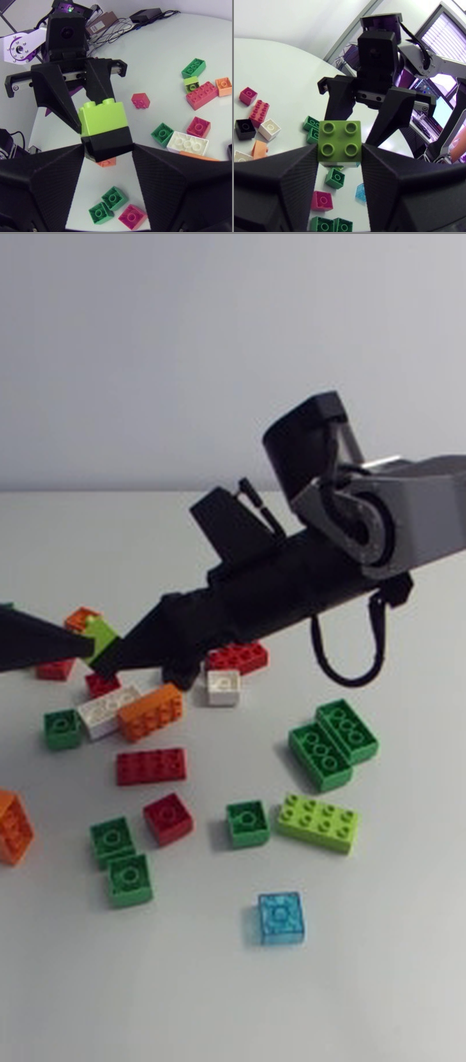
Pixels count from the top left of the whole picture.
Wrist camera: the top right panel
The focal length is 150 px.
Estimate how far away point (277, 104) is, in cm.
35.9
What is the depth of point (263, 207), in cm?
3.3
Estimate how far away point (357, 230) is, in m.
0.212
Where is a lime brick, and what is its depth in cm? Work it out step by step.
Position in the image: (339, 137)
Edges: (317, 143), (361, 143)
Span in pixels = 361 - 317 = 44 px
Actual span ~ 3.1 cm
Depth = focal length * actual span / span in pixels = 150 * 3.1 / 44 = 10.6 cm
